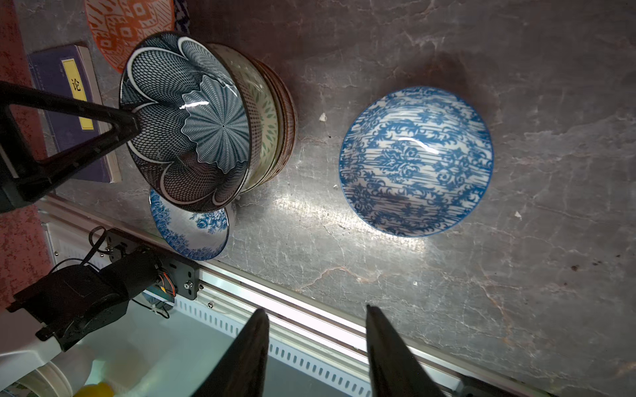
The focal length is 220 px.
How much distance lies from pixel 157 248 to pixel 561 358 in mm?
569

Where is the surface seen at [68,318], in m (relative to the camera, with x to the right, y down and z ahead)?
(-0.286, 0.135, 0.260)

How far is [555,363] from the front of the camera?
0.822 feet

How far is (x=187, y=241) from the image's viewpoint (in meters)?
0.307

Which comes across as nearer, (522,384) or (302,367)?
(522,384)

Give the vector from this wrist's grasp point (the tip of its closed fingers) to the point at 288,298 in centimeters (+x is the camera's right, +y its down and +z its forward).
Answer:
(-3.9, 9.3, 23.8)

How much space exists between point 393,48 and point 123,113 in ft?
0.770

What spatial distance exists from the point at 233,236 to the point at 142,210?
0.578ft

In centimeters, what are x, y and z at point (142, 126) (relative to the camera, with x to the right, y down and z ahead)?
(-13.7, -5.1, 17.9)

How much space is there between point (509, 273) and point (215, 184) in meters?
0.312

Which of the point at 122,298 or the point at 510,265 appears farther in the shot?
the point at 122,298

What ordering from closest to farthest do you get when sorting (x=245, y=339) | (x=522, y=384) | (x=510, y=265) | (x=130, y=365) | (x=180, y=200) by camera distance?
(x=245, y=339), (x=180, y=200), (x=510, y=265), (x=522, y=384), (x=130, y=365)

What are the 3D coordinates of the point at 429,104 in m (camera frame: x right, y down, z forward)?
(0.096, -0.070, 0.185)

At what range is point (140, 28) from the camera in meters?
0.268

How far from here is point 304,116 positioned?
256 millimetres

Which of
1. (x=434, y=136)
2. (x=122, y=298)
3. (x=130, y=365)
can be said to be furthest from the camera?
(x=130, y=365)

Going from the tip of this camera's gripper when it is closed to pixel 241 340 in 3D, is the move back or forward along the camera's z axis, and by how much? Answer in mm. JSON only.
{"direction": "back", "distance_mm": 20}

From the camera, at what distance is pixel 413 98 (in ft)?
0.591

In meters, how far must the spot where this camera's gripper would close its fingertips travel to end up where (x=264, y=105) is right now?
0.132

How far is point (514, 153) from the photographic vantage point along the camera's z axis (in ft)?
0.688

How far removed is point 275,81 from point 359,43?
3.94 inches

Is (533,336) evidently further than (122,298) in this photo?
No

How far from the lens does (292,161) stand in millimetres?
276

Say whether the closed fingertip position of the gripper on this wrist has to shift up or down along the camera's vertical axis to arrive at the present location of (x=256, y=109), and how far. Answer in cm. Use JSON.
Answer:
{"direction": "up", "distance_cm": 10.4}

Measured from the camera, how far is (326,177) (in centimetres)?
26.9

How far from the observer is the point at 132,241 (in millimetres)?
388

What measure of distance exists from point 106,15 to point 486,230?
1.534 feet
